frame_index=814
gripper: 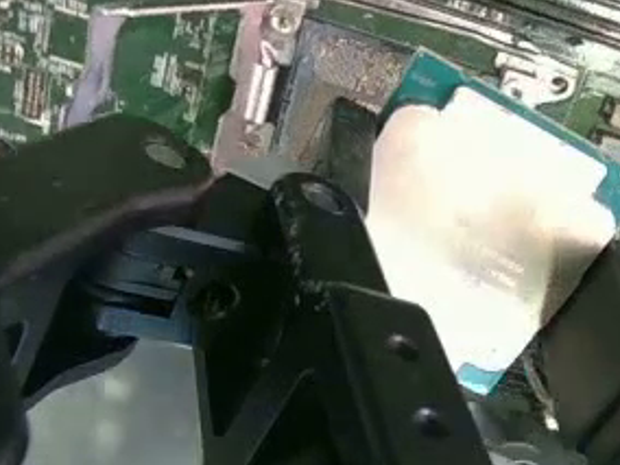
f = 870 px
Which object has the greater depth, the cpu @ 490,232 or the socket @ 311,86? the socket
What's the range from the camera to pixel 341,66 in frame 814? 0.255 m
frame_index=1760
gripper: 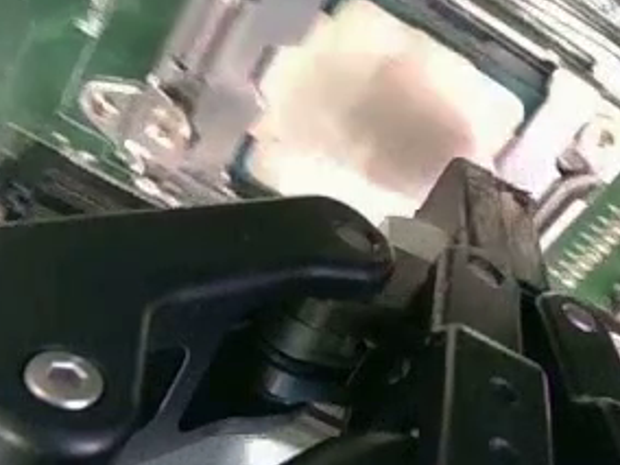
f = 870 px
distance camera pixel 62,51 0.174 m
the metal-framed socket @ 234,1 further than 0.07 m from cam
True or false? true
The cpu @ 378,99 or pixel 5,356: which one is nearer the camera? pixel 5,356
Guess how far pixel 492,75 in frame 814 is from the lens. 0.252 m
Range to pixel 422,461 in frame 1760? 0.079 m
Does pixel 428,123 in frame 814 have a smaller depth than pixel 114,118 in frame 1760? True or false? true
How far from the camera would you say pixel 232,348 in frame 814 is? 0.107 m
